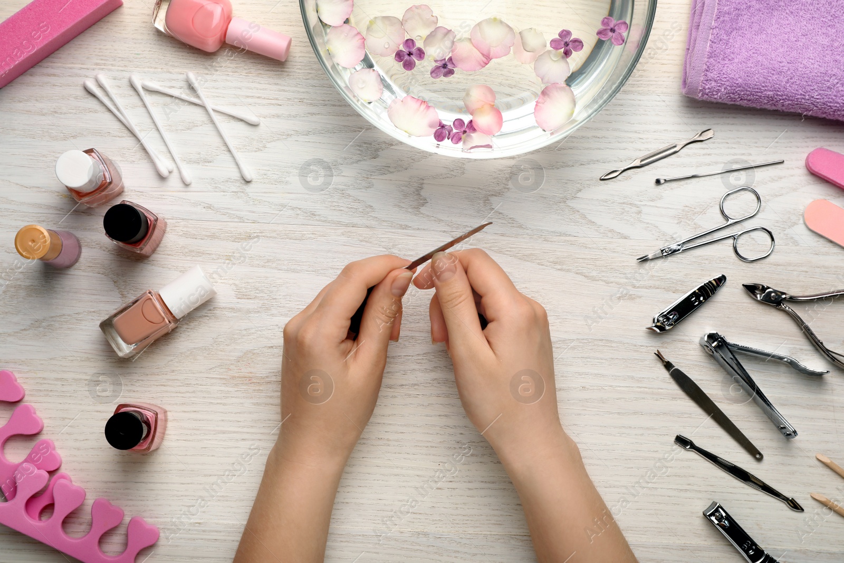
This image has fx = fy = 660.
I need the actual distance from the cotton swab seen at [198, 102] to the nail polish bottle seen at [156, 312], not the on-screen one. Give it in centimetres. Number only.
12.8
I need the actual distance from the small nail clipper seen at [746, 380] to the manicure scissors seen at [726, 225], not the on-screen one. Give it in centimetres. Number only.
9.2
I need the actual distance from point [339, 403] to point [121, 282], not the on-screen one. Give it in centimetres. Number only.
15.4
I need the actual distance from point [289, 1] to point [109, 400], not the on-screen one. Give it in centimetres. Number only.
26.2
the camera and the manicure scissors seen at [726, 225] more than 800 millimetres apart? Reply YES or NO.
NO
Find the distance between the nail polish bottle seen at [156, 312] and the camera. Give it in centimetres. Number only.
37.5
